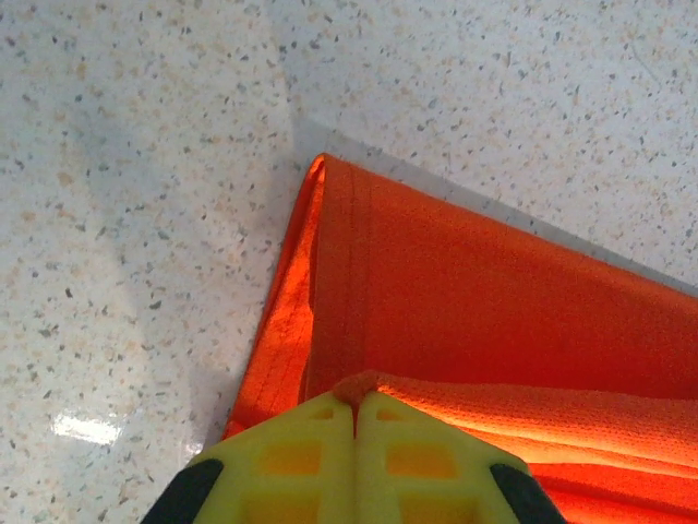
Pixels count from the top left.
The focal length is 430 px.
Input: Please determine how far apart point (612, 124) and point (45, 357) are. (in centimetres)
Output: 26.2 cm.
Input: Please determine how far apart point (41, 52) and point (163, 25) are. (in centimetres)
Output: 3.9 cm.
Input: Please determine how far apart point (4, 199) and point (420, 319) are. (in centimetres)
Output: 15.3 cm.
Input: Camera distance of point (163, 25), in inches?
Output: 5.7 in.
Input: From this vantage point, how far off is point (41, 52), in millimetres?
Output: 137 mm.
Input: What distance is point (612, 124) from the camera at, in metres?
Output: 0.205 m.
